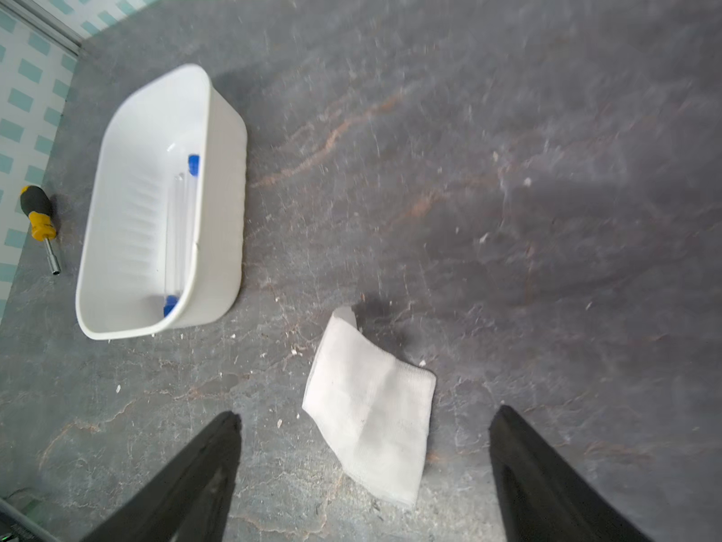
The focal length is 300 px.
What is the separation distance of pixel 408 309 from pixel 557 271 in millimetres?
103

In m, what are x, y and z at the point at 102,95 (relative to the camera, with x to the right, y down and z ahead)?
(-0.443, -0.281, 0.508)

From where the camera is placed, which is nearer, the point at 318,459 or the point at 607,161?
the point at 607,161

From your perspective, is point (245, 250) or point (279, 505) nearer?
point (279, 505)

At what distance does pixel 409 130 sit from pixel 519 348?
0.604 ft

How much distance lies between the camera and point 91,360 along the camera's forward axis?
37.6 cm

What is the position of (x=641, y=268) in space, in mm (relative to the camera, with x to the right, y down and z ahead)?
(170, -2, 184)

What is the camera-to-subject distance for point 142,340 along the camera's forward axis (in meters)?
0.347

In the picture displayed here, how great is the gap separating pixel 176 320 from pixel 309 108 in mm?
229

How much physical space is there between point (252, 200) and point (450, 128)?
20.6cm

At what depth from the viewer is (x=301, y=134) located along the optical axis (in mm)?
311

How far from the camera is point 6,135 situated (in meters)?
0.553

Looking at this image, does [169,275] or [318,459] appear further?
[169,275]

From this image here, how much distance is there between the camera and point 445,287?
0.227 meters

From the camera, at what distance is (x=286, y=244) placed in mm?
292

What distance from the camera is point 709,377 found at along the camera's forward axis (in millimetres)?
165

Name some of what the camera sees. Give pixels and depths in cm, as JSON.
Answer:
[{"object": "yellow-and-black screwdriver", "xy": [40, 220], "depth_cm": 46.4}, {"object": "tubes", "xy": [180, 220], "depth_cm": 35.6}, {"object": "white cloth", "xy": [374, 399], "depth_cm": 21.8}]

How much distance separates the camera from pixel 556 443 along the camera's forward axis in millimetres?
185
